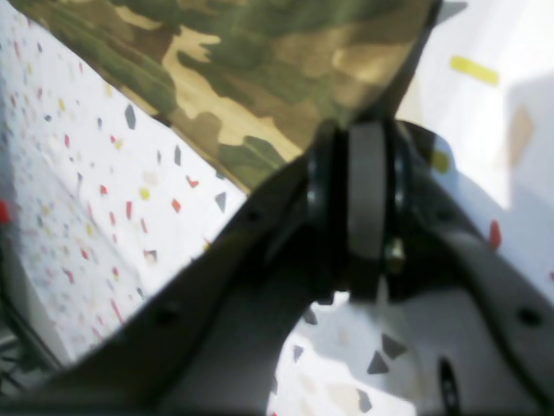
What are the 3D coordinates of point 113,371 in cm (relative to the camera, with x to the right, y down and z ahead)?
(-2.0, 2.0, 6.0)

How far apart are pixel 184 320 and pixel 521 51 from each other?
0.084 metres

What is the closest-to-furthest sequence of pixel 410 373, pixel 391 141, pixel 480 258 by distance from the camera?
pixel 480 258, pixel 391 141, pixel 410 373

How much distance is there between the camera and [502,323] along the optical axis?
0.188 feet

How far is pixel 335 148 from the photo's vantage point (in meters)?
0.099

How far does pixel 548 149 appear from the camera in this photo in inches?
3.32

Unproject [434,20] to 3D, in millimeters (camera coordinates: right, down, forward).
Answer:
(38, -45, 97)

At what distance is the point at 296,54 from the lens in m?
0.139

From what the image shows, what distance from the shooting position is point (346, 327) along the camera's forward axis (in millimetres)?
150

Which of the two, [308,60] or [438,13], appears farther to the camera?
[308,60]

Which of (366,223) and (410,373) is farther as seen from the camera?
(410,373)

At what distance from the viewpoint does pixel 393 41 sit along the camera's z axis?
0.350ft

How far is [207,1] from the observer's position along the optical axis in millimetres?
171

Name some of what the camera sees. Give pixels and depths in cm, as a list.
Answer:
- shirt [224,9]: 16.3 cm

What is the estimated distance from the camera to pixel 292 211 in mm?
93

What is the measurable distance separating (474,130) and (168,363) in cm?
8.1

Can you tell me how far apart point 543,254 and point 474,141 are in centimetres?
3.1
